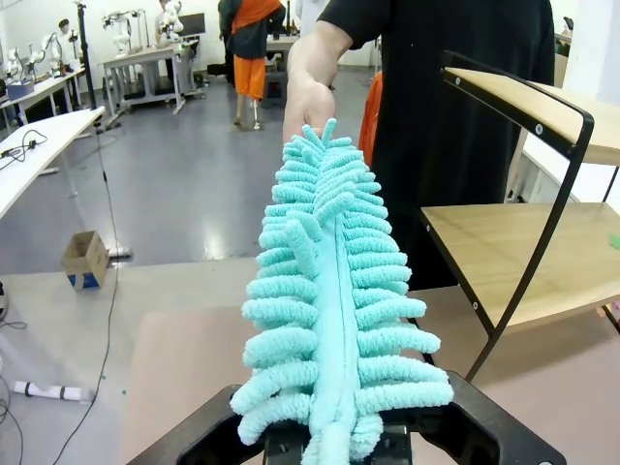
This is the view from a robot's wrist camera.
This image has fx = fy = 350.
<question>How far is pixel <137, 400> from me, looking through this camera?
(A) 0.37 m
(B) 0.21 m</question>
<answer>A</answer>
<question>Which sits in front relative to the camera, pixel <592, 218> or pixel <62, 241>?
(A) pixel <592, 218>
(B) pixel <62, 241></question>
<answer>A</answer>
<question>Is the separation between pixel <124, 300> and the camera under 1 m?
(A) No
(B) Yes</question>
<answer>A</answer>
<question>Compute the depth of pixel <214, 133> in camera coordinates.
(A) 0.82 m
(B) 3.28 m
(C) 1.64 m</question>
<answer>B</answer>
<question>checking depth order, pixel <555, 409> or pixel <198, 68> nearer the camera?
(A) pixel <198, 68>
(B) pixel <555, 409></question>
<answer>B</answer>
